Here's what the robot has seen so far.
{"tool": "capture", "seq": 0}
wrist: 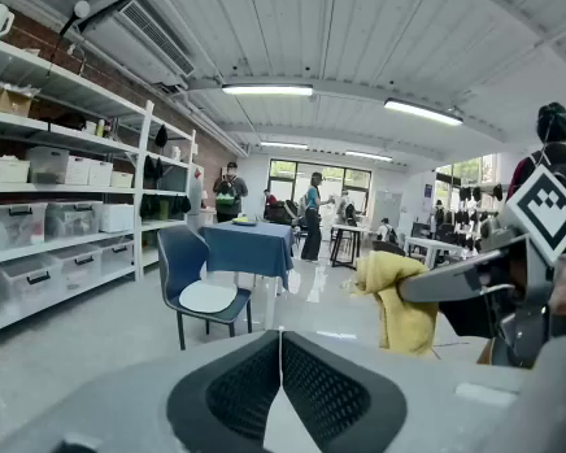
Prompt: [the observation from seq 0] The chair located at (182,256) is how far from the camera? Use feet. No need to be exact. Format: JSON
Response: {"result_ft": 4}

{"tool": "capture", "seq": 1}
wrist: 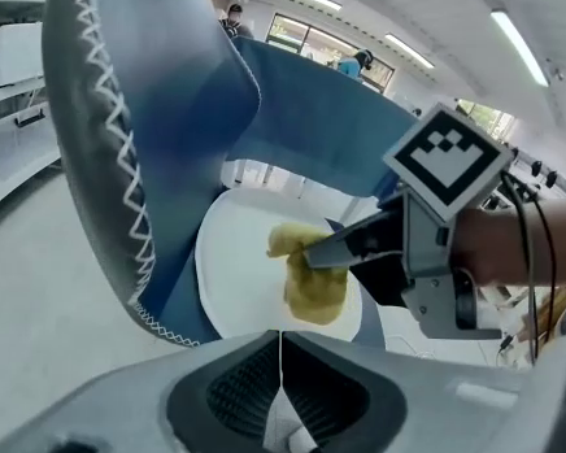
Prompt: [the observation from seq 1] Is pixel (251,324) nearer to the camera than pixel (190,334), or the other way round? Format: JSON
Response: {"result": "pixel (190,334)"}

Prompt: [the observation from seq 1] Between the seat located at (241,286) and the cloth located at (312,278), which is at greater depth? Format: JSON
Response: {"result": "seat"}

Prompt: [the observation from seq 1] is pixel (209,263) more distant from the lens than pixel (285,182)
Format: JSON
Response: {"result": false}

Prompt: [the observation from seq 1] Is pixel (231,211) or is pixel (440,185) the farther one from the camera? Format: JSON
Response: {"result": "pixel (231,211)"}

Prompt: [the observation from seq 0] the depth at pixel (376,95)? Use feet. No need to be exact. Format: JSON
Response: {"result_ft": 8}

